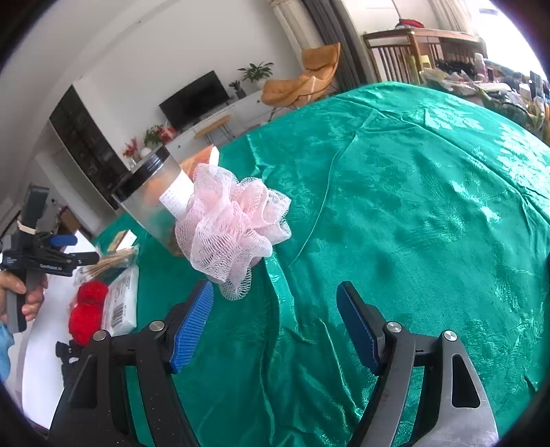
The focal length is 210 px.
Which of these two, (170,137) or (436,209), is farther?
(170,137)

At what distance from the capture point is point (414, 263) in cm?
11.9

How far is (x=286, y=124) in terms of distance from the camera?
0.417 m

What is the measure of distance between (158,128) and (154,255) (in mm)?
2832

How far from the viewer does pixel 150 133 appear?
2366 millimetres

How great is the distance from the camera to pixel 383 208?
6.44 inches

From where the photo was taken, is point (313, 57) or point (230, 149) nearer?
point (230, 149)

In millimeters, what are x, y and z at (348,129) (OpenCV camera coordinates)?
(118, -153, 291)

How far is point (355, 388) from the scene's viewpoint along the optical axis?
8.5 cm

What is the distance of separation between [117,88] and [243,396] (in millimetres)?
3383

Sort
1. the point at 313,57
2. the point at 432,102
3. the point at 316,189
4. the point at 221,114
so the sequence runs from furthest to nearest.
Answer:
the point at 221,114 > the point at 313,57 > the point at 432,102 > the point at 316,189

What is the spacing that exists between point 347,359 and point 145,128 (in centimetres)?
320.8

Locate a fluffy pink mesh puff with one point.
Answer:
(230,230)

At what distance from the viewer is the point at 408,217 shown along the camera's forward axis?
0.146 metres

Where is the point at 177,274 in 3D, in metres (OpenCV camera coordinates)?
(-0.108, 0.054, 0.223)

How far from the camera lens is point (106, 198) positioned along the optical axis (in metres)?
2.695

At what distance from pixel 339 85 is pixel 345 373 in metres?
2.695

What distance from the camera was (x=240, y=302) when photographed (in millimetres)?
162
